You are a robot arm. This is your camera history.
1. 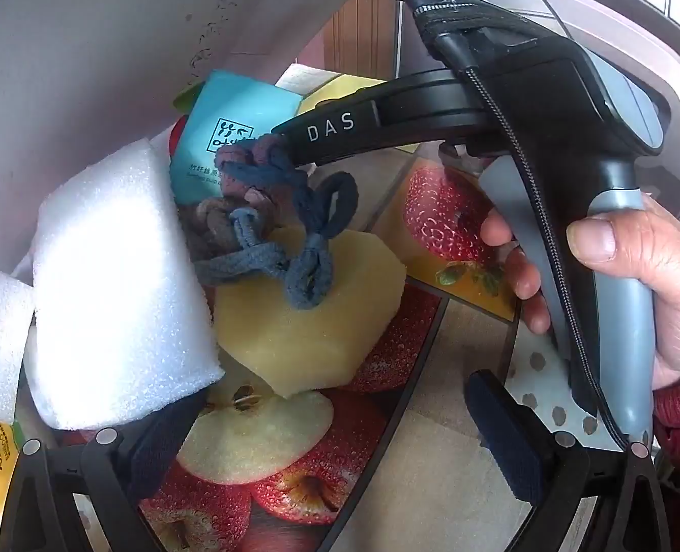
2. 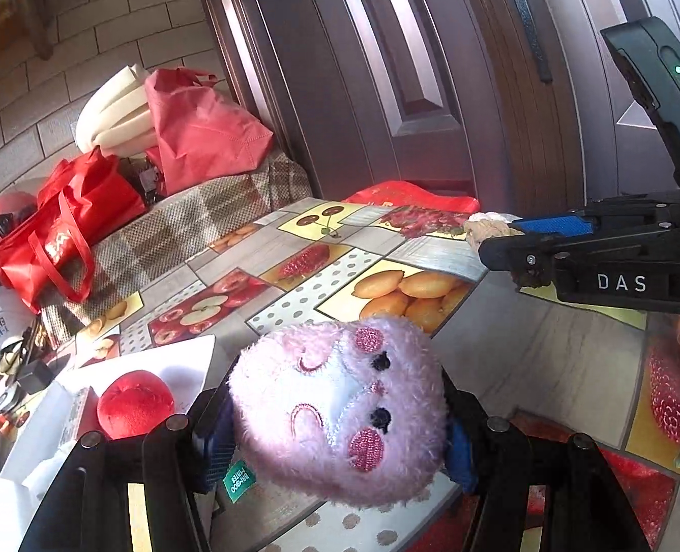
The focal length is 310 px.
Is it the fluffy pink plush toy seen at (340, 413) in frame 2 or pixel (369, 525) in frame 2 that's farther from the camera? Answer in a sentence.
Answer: My answer is pixel (369, 525) in frame 2.
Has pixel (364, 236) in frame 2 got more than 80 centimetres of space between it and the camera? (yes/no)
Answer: no
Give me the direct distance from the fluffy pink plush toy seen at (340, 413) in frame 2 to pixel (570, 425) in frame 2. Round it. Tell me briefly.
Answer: About 14 centimetres.
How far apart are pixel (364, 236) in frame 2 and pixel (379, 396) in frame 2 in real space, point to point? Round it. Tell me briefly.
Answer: 34 centimetres or so.
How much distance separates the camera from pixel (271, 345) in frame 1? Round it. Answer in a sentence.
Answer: Pixel (271, 345) in frame 1 sits about 9 centimetres away.
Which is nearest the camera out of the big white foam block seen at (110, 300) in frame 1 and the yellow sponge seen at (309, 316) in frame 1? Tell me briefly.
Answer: Going with the big white foam block.
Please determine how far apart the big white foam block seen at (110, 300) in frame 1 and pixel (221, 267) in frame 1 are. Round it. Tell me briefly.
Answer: Around 4 centimetres.
